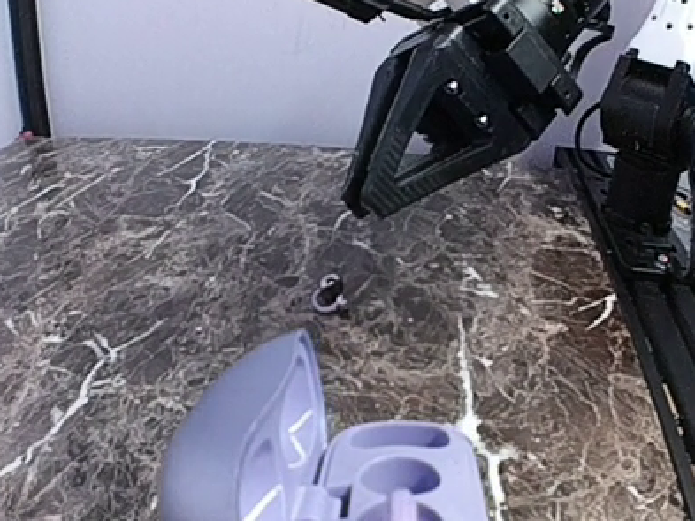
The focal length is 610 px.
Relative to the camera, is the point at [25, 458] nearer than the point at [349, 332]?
yes
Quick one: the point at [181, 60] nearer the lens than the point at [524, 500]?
no
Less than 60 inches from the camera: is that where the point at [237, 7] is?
yes
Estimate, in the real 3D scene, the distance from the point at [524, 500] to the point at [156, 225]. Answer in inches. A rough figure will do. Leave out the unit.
15
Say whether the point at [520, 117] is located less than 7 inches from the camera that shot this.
no
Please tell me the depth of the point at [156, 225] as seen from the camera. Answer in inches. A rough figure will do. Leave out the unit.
20
